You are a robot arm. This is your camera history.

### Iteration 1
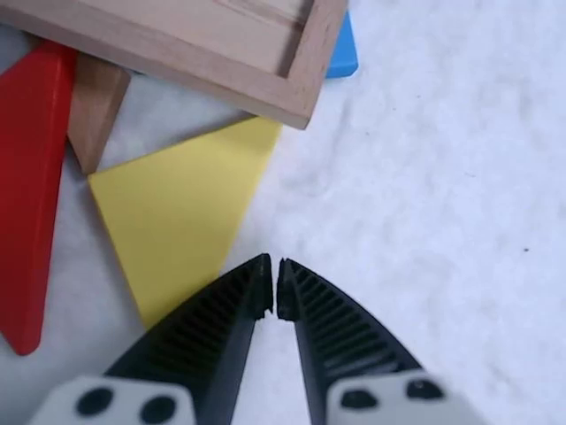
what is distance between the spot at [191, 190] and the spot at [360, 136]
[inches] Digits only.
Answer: 2.4
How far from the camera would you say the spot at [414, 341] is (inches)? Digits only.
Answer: 5.5
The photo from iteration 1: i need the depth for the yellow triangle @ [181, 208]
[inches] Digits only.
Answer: 4.9
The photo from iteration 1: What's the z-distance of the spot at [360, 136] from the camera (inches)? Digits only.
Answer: 5.4

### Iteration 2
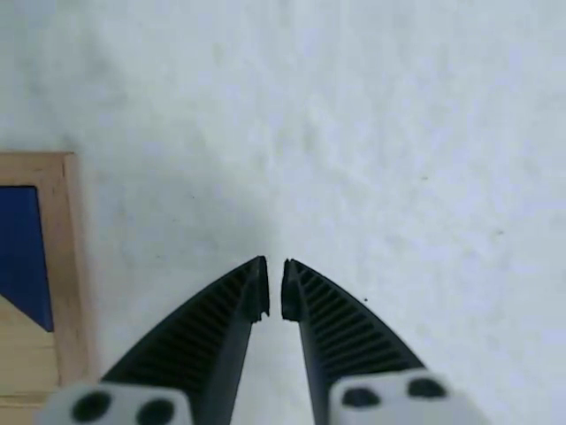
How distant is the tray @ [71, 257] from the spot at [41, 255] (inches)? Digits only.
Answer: 0.3
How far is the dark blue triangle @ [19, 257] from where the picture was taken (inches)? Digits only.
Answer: 4.8
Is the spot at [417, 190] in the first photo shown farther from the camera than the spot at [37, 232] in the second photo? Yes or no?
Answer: Yes
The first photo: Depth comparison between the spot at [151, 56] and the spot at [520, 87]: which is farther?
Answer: spot at [520, 87]
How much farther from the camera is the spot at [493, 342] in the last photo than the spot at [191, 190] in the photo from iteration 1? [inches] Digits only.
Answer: 1.0
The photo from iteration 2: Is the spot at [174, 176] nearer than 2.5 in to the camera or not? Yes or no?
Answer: No
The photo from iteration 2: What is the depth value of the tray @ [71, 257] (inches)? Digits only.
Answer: 4.9
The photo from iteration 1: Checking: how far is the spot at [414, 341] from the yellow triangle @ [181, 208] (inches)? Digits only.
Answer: 3.6
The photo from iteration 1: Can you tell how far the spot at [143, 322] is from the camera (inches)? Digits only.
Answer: 4.8
